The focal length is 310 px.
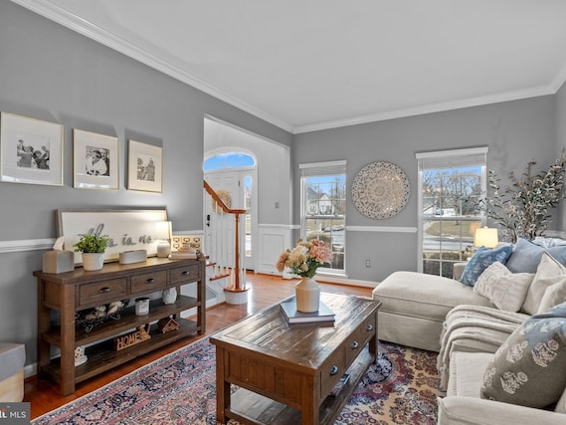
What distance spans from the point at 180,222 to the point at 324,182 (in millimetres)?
2853

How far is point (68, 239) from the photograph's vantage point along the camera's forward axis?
237cm

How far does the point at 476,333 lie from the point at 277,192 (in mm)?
4388

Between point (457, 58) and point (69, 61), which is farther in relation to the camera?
point (457, 58)

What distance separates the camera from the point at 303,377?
4.88 ft

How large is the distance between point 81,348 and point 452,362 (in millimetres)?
2470

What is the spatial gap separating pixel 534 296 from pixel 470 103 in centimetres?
310

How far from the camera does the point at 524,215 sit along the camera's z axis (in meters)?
3.69

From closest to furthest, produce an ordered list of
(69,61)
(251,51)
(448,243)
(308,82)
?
(69,61) < (251,51) < (308,82) < (448,243)

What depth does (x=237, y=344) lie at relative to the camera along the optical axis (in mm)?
1672

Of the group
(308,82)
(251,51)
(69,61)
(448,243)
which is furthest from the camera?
(448,243)

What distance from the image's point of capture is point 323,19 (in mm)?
2496

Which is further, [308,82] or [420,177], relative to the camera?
[420,177]

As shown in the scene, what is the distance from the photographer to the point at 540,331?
112cm

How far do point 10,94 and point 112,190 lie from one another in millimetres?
965

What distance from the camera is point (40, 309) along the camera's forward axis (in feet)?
7.38

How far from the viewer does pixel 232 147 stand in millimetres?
6305

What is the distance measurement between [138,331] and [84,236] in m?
0.95

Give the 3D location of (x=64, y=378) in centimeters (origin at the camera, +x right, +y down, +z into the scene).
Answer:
(-144, 109, 202)

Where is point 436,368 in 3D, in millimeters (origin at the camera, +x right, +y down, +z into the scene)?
(1188, 1212, 2414)

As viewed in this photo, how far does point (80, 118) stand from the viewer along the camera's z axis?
253cm

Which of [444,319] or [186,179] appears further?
[186,179]

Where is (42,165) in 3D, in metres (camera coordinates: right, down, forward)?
(-1.80, -0.35, 2.29)
